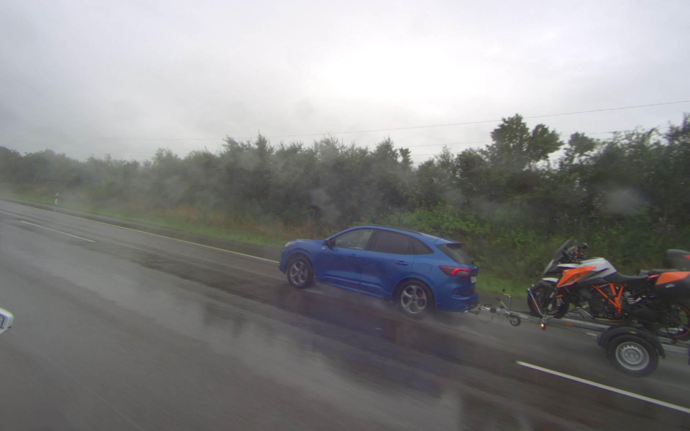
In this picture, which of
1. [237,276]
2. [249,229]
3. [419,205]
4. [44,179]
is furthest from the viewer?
[44,179]

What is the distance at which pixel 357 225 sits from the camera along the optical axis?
66.6 feet

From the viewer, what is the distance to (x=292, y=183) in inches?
918

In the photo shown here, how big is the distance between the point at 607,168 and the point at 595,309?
1342 centimetres

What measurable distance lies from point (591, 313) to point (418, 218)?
1414 centimetres

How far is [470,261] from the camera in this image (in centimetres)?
617

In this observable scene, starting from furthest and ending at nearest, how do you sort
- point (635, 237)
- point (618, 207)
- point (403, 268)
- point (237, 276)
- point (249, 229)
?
point (249, 229), point (618, 207), point (635, 237), point (237, 276), point (403, 268)

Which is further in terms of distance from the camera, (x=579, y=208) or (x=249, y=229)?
(x=249, y=229)

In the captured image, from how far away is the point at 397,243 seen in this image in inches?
265

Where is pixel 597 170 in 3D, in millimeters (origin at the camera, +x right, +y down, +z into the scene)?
(11271, -2371, 15926)

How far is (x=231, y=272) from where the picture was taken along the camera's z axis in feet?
28.7

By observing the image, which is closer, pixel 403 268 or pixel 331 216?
pixel 403 268

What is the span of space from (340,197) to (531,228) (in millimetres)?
11109

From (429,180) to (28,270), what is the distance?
1800cm

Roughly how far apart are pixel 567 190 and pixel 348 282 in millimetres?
14058

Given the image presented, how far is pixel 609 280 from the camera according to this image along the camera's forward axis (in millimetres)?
5229

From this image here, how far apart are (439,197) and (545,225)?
5853 mm

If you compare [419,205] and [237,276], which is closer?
[237,276]

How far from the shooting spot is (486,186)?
19.8 metres

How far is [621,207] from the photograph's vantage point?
641 inches

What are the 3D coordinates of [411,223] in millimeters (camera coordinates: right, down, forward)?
(3493, -63, 18994)

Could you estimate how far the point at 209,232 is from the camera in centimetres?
2056

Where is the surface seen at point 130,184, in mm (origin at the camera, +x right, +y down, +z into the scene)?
(-21021, -3773, 34537)
